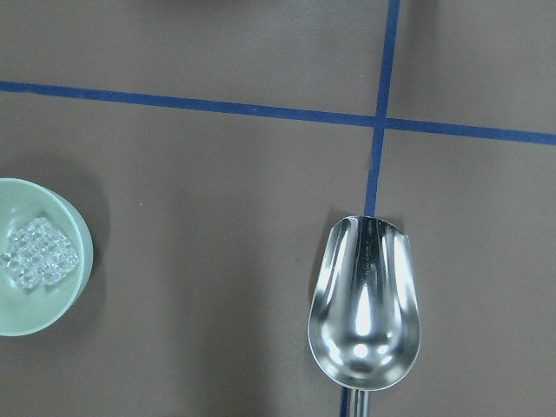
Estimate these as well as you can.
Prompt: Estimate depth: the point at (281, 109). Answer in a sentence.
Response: Seen from the camera, the point at (281, 109) lies at a depth of 38.0 centimetres.

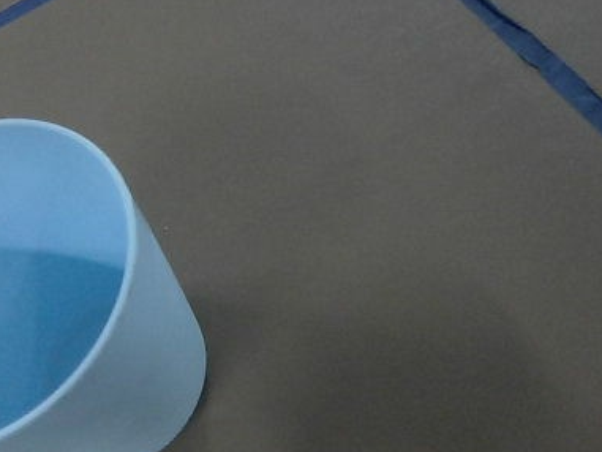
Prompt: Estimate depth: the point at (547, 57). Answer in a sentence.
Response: Seen from the camera, the point at (547, 57) lies at a depth of 25.1 centimetres.

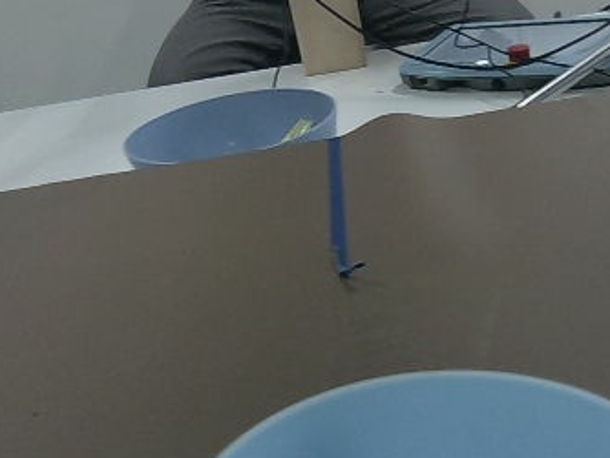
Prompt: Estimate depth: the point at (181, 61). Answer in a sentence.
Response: Seen from the camera, the point at (181, 61) lies at a depth of 141.8 centimetres.

